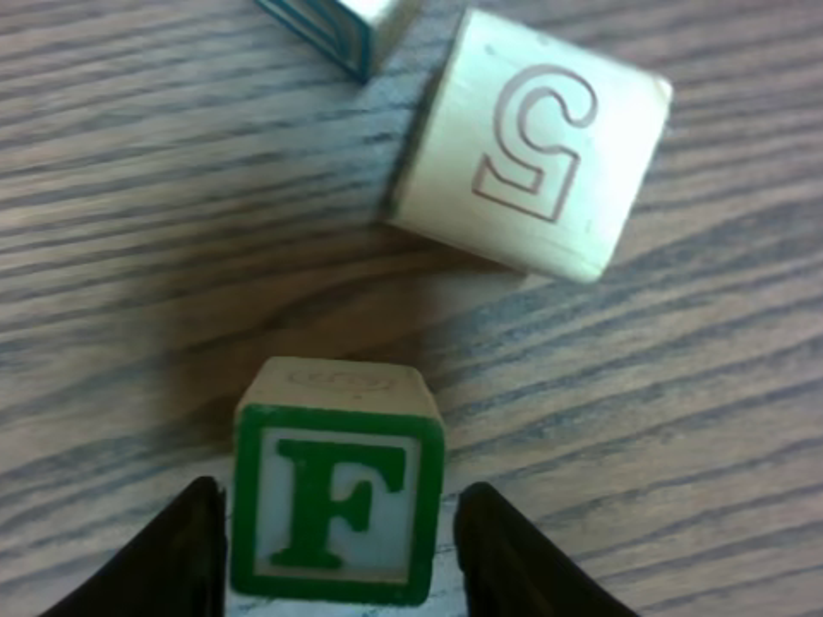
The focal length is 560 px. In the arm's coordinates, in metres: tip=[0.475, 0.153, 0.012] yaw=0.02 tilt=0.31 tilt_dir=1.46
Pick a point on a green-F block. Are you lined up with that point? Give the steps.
Green-F block: at (336, 489)
Where the gripper would land: (355, 510)
Offset right in the image ≈ -0.004 m
Offset up in the image ≈ 0.010 m
Image right, in the arm's axes = (cos(yaw), sin(yaw)) = (cos(0.02), sin(0.02)) = (1.000, 0.020)
Image up, in the arm's axes = (-sin(yaw), cos(yaw)) = (-0.020, 1.000)
Move = offset right * image right + offset up * image up = -0.004 * (1.000, 0.020) + 0.010 * (-0.020, 1.000) = (-0.004, 0.010) m
Target = tip + move = (0.475, 0.153) + (-0.004, 0.010) = (0.471, 0.163) m
Distance to move = sqrt((-0.004)^2 + 0.010^2) = 0.011 m
Lined up (within 0.02 m)? 0.011 < 0.02, so yes
